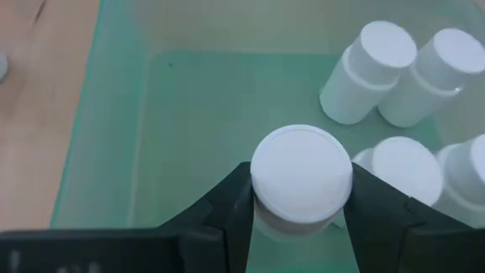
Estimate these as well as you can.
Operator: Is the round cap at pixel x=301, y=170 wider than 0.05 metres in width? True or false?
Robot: false
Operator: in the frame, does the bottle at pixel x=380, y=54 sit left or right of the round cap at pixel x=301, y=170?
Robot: right
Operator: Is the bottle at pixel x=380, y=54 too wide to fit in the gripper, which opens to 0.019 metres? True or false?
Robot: true
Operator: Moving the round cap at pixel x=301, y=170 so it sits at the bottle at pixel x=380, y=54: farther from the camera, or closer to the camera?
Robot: farther
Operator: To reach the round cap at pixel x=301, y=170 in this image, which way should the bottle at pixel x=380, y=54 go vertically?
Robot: down
